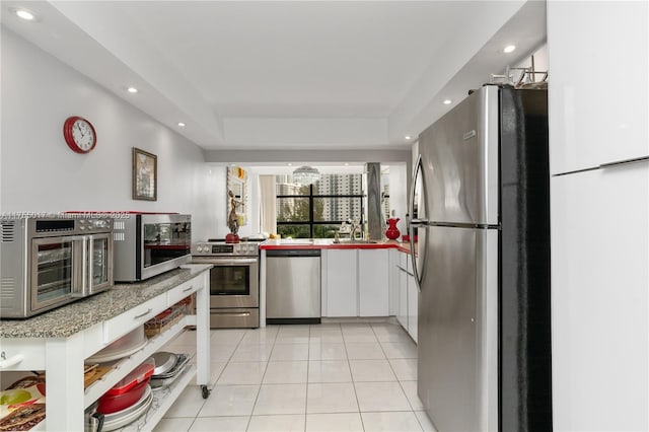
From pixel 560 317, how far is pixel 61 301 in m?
1.79

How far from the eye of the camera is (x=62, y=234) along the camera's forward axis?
54.2 inches

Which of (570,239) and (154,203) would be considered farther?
(154,203)

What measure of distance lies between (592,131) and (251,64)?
2.38 m

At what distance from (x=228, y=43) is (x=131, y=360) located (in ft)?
6.55

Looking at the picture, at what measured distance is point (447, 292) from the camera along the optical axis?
1718mm

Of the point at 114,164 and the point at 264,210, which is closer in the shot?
the point at 114,164

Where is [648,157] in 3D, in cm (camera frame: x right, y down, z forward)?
(73, -13, 80)

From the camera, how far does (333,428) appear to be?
1992 mm

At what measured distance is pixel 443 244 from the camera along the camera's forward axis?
1760mm

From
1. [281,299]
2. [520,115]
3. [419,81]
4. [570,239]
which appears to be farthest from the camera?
[281,299]

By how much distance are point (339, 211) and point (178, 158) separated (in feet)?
15.7

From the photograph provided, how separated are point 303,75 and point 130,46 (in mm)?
1299

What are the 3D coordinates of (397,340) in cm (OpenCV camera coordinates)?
(71, 122, 350)

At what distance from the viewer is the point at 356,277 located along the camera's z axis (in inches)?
160

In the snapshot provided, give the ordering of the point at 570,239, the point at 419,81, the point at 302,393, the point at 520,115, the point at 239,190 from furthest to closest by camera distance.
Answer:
the point at 239,190 > the point at 419,81 > the point at 302,393 > the point at 520,115 > the point at 570,239

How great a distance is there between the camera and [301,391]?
2.41m

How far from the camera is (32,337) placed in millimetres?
1099

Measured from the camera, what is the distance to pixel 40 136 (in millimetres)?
1873

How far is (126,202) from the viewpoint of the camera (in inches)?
107

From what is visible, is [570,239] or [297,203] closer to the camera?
[570,239]

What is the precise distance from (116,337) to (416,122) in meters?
2.98

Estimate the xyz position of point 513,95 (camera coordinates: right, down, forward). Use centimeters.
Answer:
(74, -47, 139)
